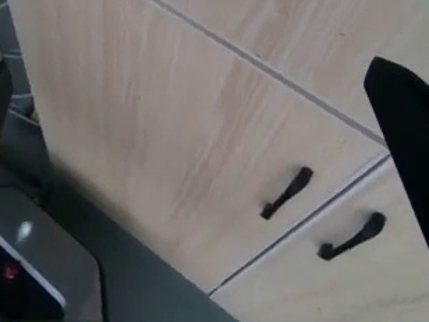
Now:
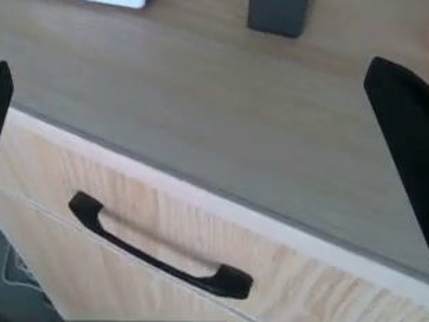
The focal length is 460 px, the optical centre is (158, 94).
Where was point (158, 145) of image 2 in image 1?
out of view
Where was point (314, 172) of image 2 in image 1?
out of view
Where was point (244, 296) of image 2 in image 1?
out of view
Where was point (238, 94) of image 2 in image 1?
out of view
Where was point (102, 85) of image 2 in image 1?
out of view
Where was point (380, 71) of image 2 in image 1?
on the gripper
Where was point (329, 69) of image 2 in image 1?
out of view
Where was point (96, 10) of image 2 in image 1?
out of view
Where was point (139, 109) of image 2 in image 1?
out of view
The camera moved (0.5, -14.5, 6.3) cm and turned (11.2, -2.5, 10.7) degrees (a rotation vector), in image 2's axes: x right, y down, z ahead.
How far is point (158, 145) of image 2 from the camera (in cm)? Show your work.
Match in image 1: out of view, so can't triangulate
Depth by eye ≈ 27.1 cm
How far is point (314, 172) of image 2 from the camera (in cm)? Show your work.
Match in image 1: out of view, so can't triangulate
Depth by eye ≈ 25.0 cm
